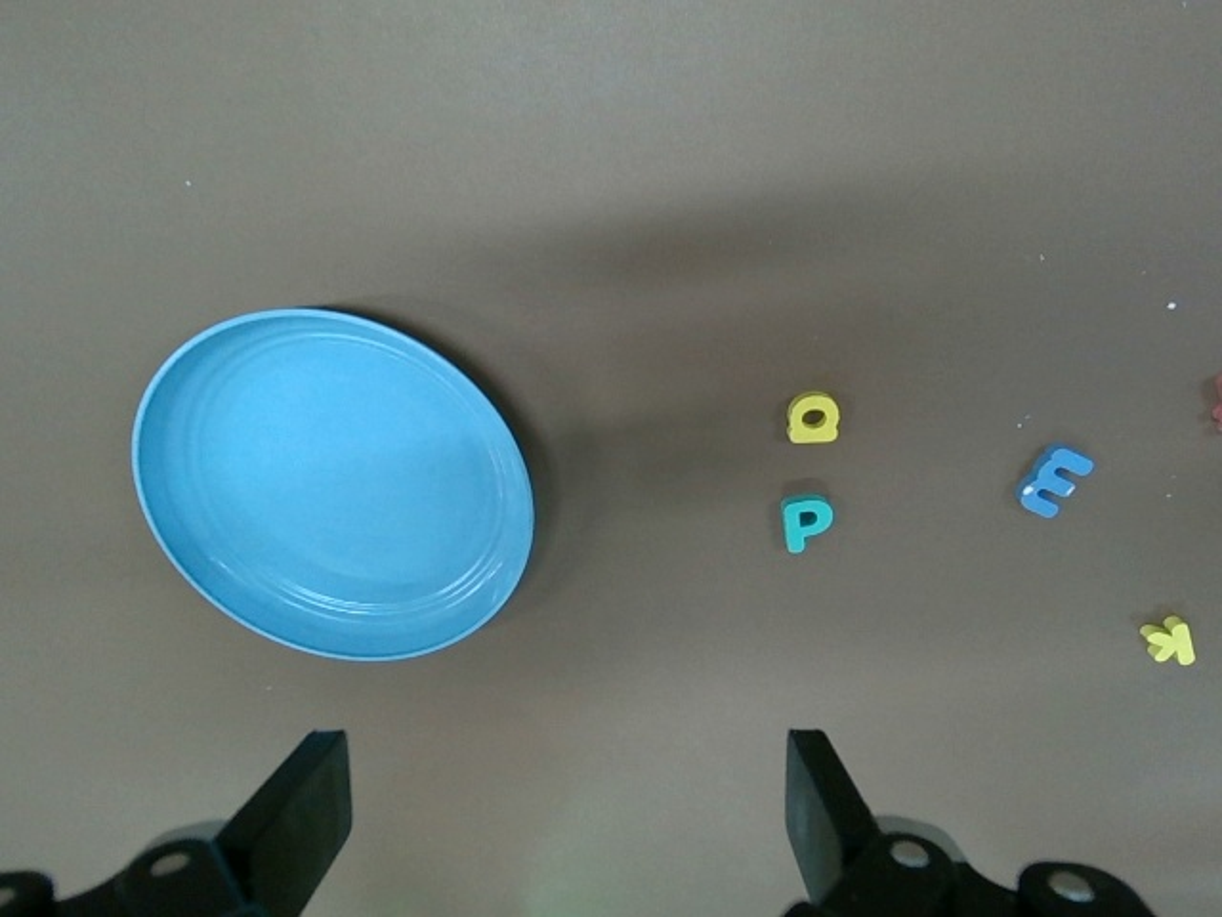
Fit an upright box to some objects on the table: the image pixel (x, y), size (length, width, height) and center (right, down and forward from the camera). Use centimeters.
1. blue oval plate: [329, 482]; [19.2, 18.6, 2.1]; [-13.8, 1.8, 38.0] cm

